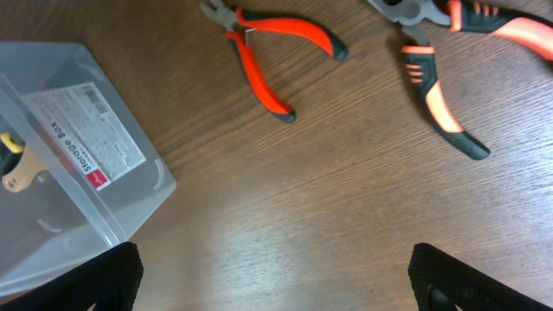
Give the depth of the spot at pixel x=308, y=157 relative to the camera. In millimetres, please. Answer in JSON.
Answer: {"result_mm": 243}
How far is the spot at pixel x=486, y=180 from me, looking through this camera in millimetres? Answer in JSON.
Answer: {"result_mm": 207}
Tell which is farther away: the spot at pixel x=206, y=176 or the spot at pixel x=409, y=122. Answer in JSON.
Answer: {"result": "spot at pixel x=206, y=176"}
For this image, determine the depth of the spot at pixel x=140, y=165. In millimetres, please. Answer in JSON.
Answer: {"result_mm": 259}
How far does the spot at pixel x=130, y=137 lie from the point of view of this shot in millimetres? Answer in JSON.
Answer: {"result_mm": 260}
